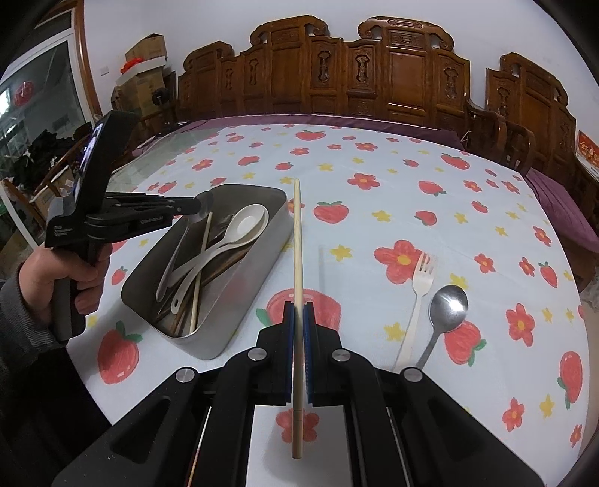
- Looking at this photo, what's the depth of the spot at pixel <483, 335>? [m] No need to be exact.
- About 0.17 metres.
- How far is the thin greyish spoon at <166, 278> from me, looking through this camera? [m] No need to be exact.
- About 0.25 metres.
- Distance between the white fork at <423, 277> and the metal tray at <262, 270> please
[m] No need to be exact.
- About 0.18 metres.
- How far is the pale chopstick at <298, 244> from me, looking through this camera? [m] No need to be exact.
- About 0.16 metres.
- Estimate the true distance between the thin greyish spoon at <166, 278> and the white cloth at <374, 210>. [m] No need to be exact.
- About 0.30 metres.
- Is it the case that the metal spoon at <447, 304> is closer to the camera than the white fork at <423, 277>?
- Yep.
